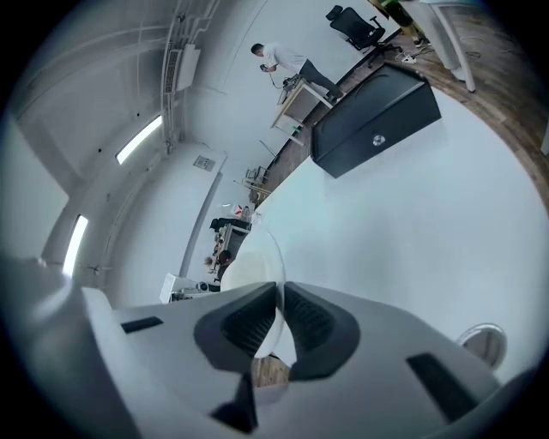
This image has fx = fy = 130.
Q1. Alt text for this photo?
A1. A fisheye view past a gripper shows a white table with a dark box on it and a person standing in the room beyond.

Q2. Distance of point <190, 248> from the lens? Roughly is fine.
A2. Point <190, 248> sits about 229 cm away.

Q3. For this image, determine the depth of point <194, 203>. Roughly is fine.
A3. I'd estimate 251 cm.

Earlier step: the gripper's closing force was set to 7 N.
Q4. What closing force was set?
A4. 7 N

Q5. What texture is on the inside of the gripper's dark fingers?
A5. Ridged, with parallel grooves

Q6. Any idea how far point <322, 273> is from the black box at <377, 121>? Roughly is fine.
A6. Estimated: 26 cm.

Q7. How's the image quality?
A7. Soft, with strong fisheye distortion and dark corners

